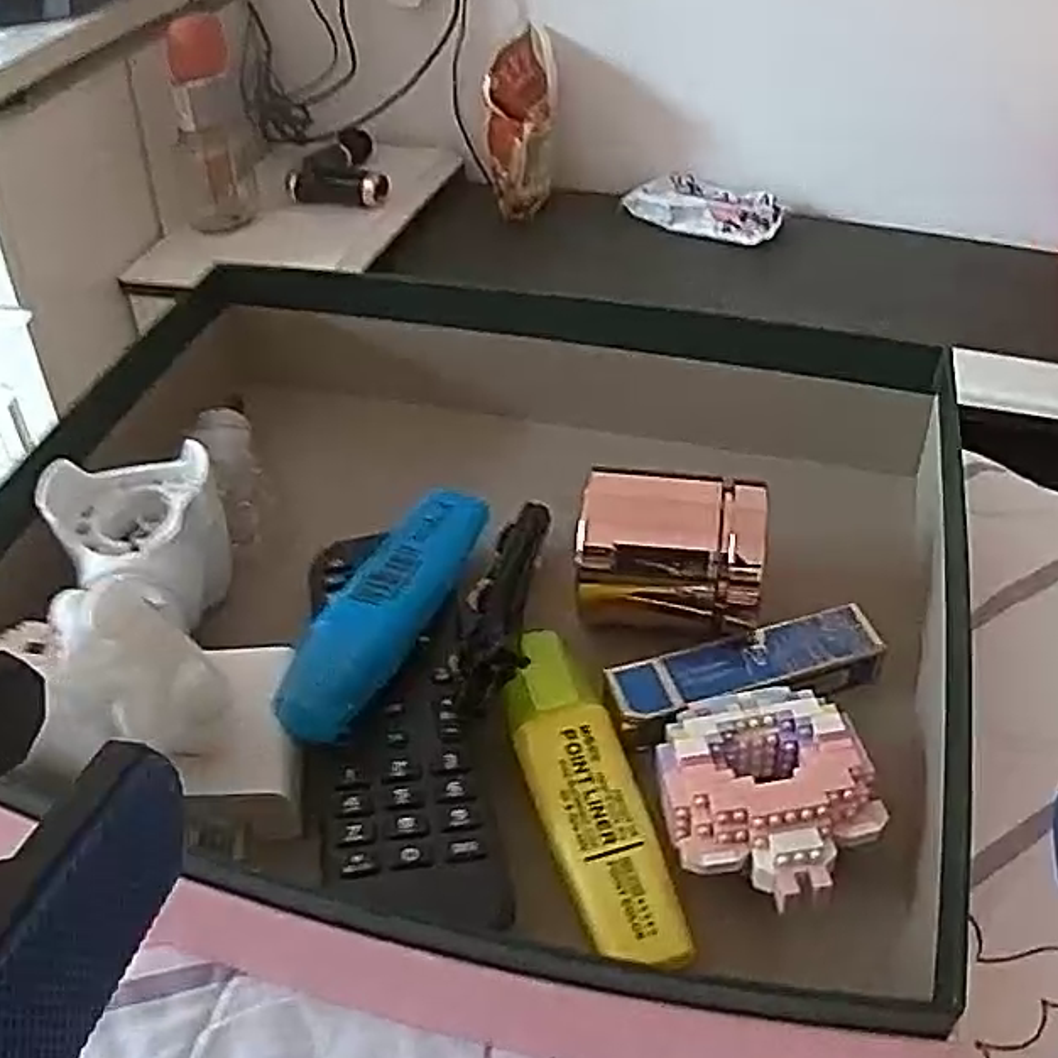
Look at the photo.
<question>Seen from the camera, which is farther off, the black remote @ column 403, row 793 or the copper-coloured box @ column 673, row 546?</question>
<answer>the copper-coloured box</answer>
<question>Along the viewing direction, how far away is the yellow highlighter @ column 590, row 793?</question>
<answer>about 24.9 centimeters</answer>
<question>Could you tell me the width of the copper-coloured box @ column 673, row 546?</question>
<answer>about 5.2 centimeters</answer>
